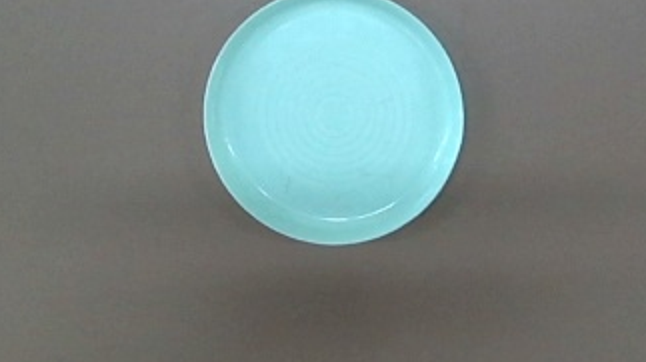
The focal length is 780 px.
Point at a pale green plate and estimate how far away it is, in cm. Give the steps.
Pixel: (335, 117)
Endpoints: (216, 57), (450, 174)
Span in pixels = sqrt((450 - 216)**2 + (174 - 57)**2) = 262 px
True span ~ 18.6 cm
Distance = focal length * true span / span in pixels = 780 * 18.6 / 262 = 55.4 cm
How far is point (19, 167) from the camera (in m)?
0.57
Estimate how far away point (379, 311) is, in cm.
58.5
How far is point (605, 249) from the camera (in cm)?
57.8
